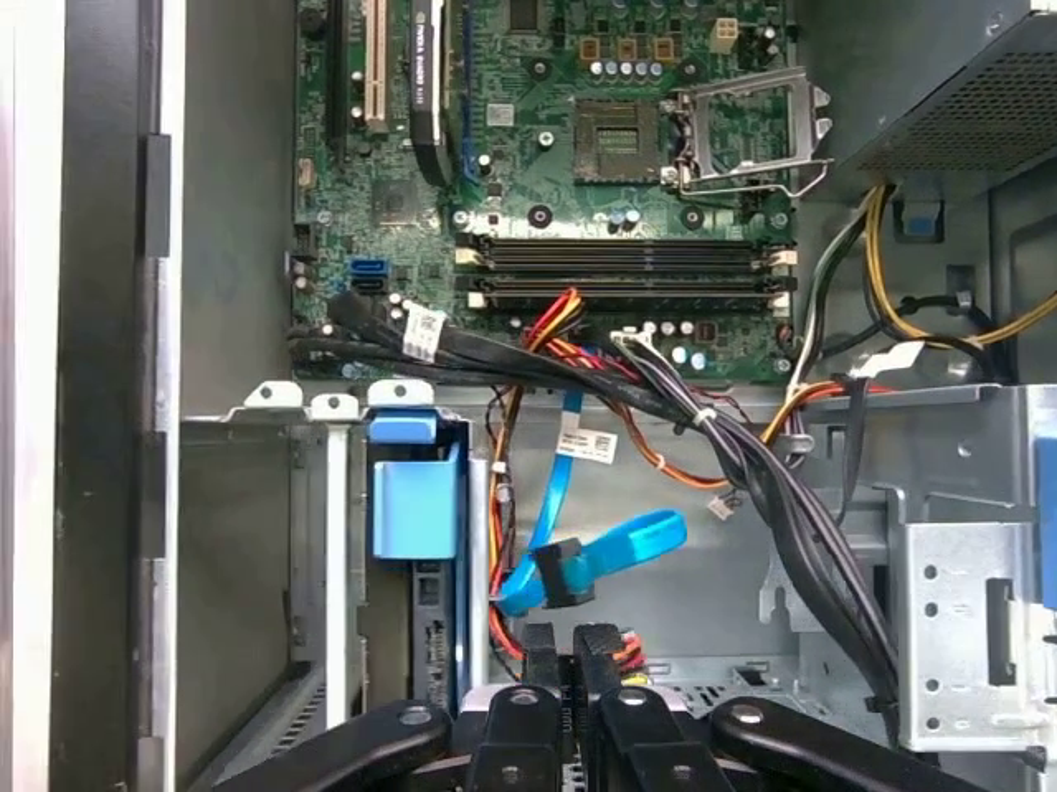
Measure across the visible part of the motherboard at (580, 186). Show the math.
Physical size ≈ 23.8 cm
Edges: (295, 177), (796, 193)
Size in the image = √((796 − 295)² + (193 − 177)²) = 501 px
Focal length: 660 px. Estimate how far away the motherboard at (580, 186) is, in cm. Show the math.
Distance = focal length × physical size / size in the image = 660 × 23.8 / 501 = 31.4 cm
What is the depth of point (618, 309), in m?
0.311
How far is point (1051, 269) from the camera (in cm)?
30.2
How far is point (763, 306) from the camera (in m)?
0.312
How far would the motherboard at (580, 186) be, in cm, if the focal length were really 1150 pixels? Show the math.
Distance = focal length × physical size / size in the image = 1150 × 23.8 / 501 = 54.6 cm
